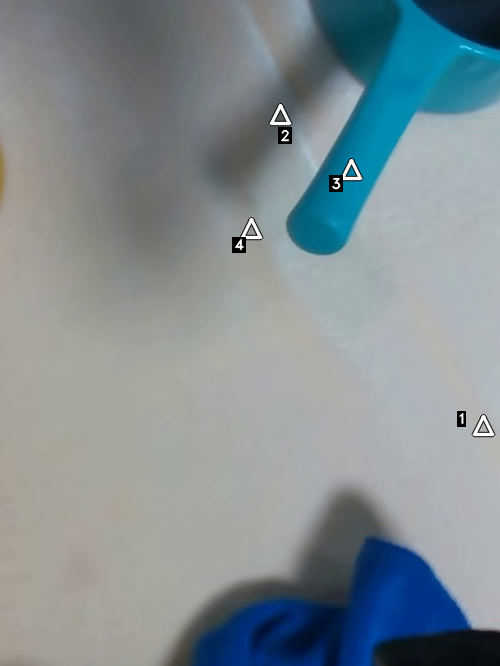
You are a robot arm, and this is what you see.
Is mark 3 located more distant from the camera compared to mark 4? no
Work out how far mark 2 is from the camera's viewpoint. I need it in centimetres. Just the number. 28.9
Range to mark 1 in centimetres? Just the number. 28.8
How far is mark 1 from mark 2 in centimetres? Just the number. 12.9
